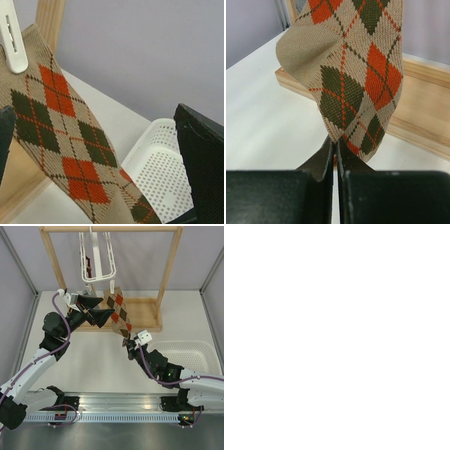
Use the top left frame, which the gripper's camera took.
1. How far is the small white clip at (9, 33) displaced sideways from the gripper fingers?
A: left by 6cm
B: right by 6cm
A
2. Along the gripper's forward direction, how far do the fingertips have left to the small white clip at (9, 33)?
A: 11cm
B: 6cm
B
